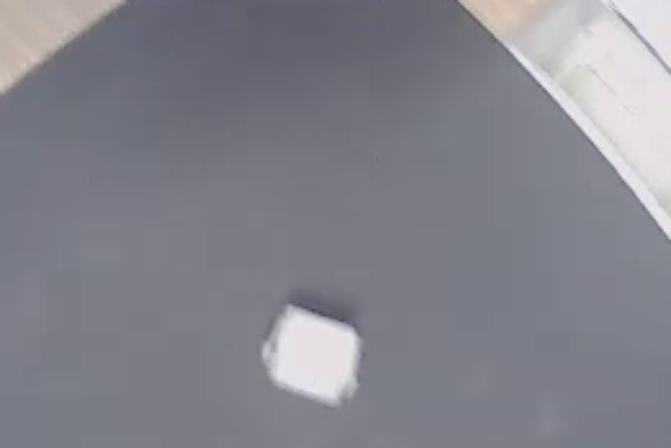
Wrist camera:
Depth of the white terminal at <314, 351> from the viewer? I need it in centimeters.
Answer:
24.6
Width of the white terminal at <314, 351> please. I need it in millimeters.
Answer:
31
